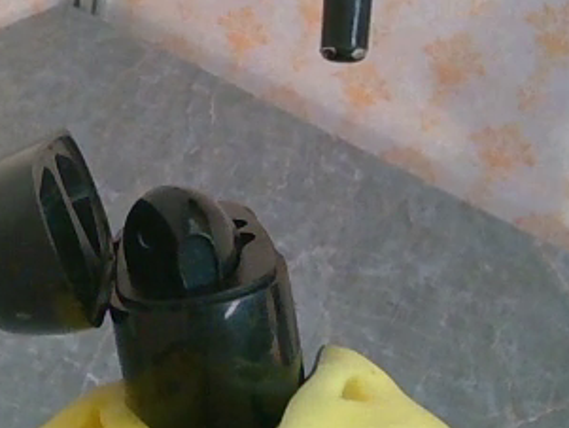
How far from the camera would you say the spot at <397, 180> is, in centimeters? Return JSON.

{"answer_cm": 69.0}

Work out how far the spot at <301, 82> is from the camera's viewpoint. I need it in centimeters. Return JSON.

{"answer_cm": 77.4}

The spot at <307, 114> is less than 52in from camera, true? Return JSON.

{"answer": true}

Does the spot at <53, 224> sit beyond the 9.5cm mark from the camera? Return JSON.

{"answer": false}

